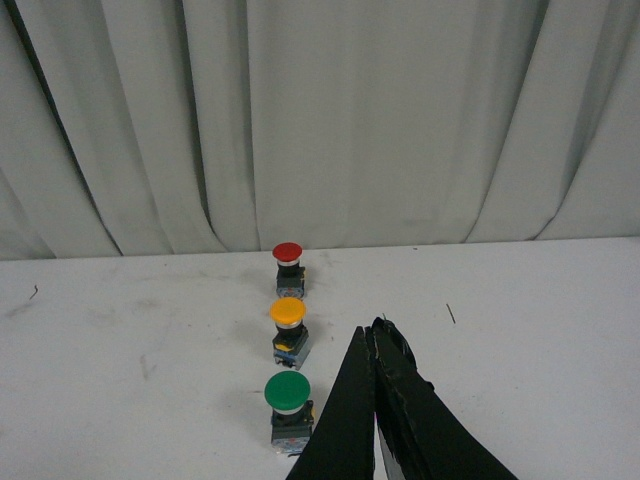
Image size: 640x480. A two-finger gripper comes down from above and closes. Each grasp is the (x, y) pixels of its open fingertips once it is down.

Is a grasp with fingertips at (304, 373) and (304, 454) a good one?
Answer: Yes

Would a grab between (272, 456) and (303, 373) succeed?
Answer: Yes

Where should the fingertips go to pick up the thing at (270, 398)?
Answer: [[256, 416], [322, 405]]

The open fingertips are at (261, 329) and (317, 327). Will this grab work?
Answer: Yes

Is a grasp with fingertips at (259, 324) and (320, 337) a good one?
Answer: Yes

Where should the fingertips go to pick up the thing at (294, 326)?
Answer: [[263, 332], [316, 326]]

